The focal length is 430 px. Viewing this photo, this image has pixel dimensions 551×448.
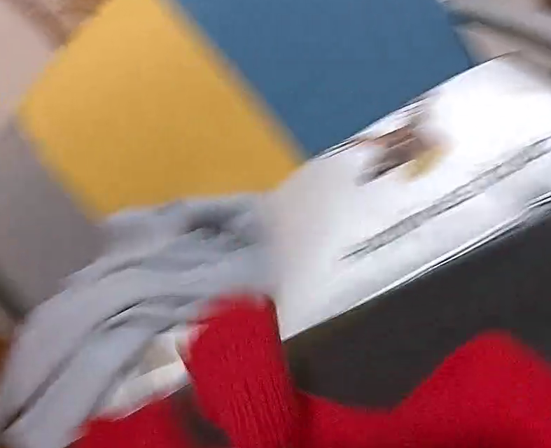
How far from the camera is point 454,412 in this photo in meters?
0.155

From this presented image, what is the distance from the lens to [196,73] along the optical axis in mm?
695

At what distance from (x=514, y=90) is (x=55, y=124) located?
2.504ft

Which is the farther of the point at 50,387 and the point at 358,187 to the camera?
the point at 50,387

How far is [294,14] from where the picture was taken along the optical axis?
2.132ft

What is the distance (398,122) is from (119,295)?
1.627ft

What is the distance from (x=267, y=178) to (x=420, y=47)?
0.352 meters

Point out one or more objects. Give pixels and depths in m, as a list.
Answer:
- white printed garment (449, 194): 0.444 m

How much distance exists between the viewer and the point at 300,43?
2.187 feet

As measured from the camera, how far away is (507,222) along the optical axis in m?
0.415

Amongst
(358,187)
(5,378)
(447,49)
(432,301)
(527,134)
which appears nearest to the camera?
(432,301)

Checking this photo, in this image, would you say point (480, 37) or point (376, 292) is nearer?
point (376, 292)

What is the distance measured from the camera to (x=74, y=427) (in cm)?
58.4

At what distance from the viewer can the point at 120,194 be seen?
2.592 feet

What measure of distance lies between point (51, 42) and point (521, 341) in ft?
3.480

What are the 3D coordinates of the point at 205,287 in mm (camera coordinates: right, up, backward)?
(-104, -93, -630)

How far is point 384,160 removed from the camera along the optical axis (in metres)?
0.530

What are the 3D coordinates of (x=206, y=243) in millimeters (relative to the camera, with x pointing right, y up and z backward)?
(-110, -31, -687)
